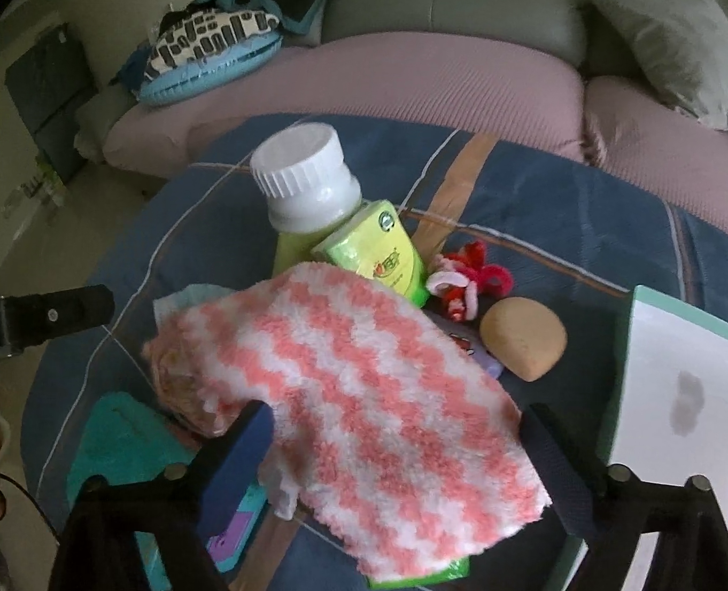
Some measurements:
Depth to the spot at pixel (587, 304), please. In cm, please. 17.2
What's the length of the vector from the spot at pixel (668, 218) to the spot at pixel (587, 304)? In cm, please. 15.8
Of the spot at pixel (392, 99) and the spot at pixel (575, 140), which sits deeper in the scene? spot at pixel (392, 99)
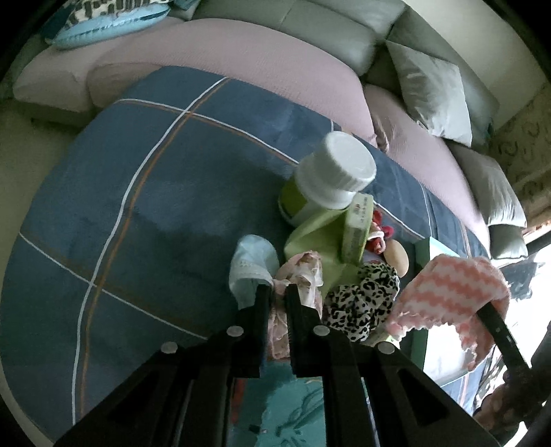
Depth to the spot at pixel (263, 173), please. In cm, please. 21.8
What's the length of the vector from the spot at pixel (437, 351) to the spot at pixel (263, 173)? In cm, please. 37.7
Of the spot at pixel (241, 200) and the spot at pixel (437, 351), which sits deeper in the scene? spot at pixel (437, 351)
